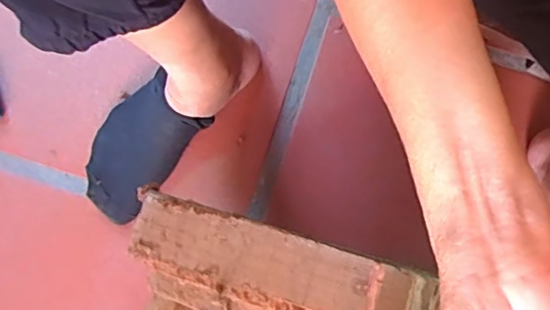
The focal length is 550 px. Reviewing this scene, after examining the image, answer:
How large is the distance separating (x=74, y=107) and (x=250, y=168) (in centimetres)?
19.7

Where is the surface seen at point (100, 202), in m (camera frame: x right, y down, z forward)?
(-0.171, 0.046, 0.566)

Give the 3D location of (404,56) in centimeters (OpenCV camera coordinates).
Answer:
(6.6, -5.0, 27.4)

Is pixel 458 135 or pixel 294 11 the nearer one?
pixel 458 135

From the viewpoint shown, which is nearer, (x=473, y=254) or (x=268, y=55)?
(x=473, y=254)

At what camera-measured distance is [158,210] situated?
13.98 inches

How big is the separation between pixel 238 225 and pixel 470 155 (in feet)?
0.51

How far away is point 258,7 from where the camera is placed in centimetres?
59.9

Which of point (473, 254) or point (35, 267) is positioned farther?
point (35, 267)

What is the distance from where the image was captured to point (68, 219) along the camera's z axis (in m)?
0.59

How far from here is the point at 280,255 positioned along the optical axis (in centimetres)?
35.0

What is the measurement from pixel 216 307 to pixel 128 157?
243 mm

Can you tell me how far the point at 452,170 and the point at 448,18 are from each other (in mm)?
79

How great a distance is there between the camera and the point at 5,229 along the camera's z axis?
0.59 meters

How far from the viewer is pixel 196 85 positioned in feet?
1.66

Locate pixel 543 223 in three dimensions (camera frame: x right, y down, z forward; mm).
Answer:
(122, 31, 244)

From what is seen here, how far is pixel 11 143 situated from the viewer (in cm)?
59.4

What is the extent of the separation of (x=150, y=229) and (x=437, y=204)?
0.18 meters

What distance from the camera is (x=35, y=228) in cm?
58.7

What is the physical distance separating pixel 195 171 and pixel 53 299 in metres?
0.19

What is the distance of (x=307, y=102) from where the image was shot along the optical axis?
1.974 feet
